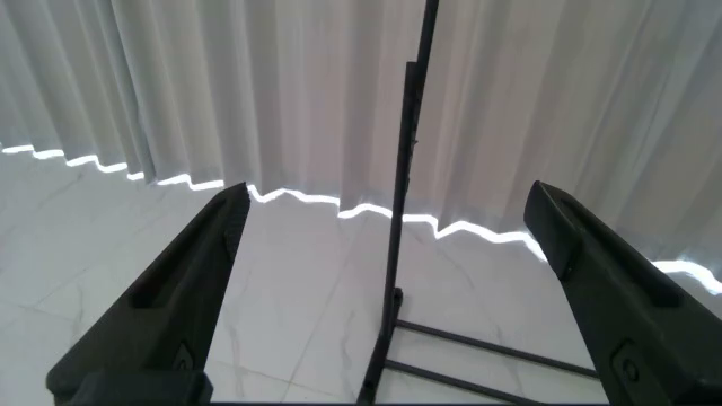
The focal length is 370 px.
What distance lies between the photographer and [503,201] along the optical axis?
4.620 ft

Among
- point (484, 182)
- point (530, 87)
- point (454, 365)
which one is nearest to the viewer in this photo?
point (454, 365)

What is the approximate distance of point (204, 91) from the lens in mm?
1469

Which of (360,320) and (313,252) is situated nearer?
(360,320)

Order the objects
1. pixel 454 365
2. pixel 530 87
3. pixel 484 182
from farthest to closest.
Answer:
1. pixel 484 182
2. pixel 530 87
3. pixel 454 365

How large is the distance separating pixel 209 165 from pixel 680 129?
1757 mm

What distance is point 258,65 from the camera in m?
1.368

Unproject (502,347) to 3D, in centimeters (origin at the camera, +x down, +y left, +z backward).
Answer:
(39.6, -39.7, -101.1)

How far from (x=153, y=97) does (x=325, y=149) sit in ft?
2.477

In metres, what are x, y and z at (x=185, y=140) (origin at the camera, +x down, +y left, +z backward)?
(-0.280, 0.751, -1.575)

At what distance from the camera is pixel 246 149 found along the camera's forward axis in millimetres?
1570

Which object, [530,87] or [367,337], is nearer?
[367,337]

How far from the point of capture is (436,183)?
1439mm

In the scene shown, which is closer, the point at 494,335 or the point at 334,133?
the point at 494,335

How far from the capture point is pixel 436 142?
1370 mm

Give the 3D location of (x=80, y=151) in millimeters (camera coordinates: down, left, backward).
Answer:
(-261, 1360, -1767)

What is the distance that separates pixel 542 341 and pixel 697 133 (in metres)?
0.820

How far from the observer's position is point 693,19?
1.002 meters

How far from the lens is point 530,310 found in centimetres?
115.1

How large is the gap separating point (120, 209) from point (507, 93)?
1537 mm

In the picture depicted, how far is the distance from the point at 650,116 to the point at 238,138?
4.828 feet

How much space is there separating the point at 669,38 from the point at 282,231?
1367 millimetres

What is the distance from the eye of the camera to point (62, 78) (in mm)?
1592
